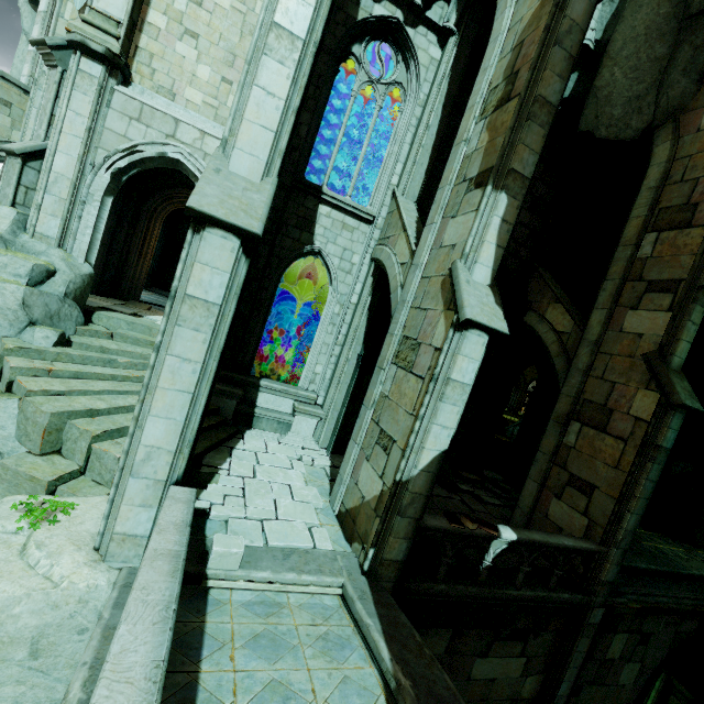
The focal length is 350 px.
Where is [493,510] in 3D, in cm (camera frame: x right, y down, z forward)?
(450, 506, 1121)

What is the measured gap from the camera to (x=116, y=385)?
27.1 ft

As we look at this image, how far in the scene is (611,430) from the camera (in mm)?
8789

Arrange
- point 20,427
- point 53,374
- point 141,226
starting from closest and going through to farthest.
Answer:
1. point 20,427
2. point 53,374
3. point 141,226

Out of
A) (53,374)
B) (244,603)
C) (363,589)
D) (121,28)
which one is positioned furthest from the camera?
(121,28)

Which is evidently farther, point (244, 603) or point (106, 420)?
point (106, 420)

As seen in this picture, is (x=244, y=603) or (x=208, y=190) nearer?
(x=208, y=190)

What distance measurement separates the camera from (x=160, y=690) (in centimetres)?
215

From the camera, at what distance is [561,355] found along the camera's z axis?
10.7m

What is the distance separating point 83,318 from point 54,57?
6.10 meters

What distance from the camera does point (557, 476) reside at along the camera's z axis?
9703mm

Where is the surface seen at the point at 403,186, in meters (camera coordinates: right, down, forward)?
(1.59, -5.15, 10.95)

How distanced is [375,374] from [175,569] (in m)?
5.66

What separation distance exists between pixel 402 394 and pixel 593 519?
6062mm

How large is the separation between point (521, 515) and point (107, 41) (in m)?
16.0

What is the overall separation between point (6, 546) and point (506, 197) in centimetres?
906

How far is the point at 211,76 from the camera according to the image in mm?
9352

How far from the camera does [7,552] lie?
4531mm

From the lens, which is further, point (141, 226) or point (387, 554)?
point (141, 226)

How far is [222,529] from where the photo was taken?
20.9 ft

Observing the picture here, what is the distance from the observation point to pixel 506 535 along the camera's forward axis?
23.4 feet

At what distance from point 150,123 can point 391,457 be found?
9887 millimetres

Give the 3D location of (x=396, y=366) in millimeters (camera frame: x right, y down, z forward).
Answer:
(957, 319, 7562)
